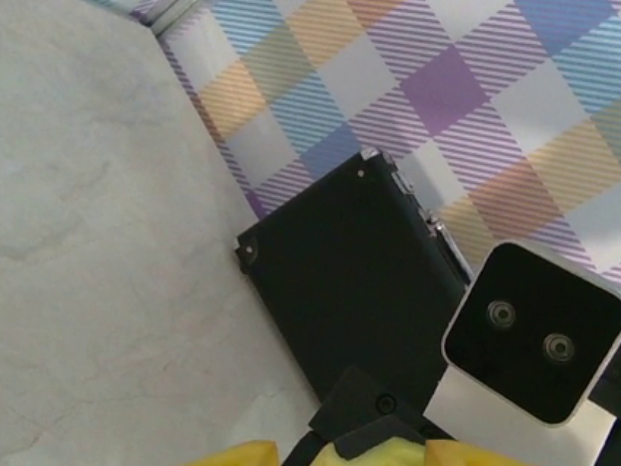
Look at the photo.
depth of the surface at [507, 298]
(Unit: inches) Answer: 6.4 inches
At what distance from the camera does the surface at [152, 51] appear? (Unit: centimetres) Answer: 81.7 centimetres
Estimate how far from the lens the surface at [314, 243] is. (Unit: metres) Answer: 0.628 metres
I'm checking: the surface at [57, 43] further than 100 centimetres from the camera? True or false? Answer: false
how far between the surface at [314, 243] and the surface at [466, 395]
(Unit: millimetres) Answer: 463 millimetres
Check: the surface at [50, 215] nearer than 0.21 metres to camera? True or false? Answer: false
